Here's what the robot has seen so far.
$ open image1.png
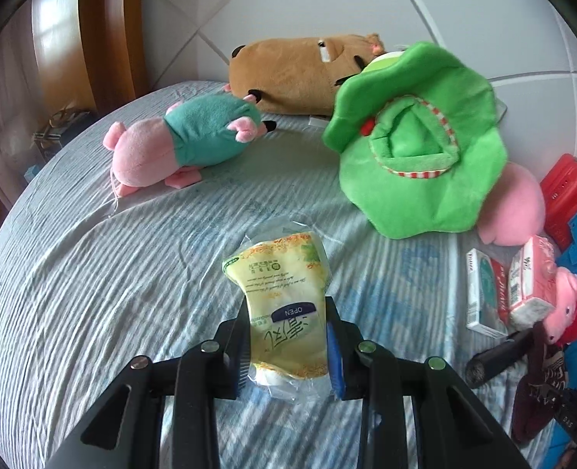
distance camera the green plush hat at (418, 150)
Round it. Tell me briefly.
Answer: 0.20 m or so.
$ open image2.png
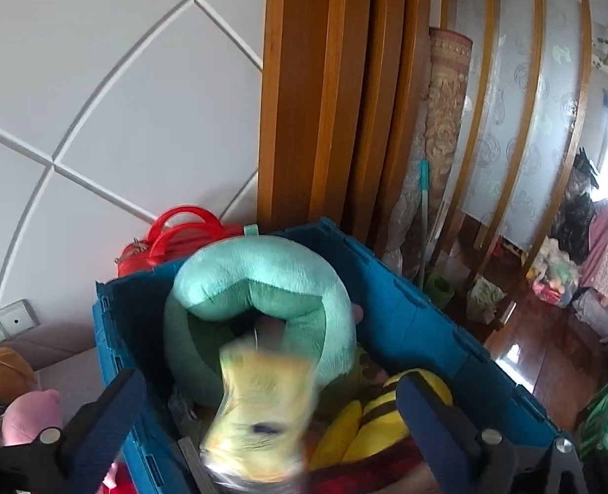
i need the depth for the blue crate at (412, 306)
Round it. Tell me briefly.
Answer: Roughly 0.42 m.
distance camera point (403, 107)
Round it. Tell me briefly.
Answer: Roughly 0.77 m from the viewpoint.
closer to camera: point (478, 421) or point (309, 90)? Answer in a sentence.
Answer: The nearer one is point (478, 421).
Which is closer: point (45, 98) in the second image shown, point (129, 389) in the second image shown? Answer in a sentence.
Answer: Point (129, 389) in the second image shown is in front.
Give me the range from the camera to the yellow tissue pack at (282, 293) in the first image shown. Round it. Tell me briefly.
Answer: Looks like 0.11 m.
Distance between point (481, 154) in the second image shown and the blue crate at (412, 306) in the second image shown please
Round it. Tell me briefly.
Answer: Somewhere around 1.07 m.
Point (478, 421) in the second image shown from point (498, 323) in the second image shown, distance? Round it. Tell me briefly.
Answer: Estimated: 1.05 m.
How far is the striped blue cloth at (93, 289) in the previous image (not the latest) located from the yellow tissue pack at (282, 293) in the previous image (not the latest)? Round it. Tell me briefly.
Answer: Somewhere around 0.20 m.
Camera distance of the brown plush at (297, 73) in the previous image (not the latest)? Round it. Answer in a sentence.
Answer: That's 0.28 m.
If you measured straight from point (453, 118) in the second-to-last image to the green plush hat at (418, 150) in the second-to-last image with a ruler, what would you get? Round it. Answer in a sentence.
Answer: I get 0.06 m.
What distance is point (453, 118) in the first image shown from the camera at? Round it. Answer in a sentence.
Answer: It's about 0.17 m away.
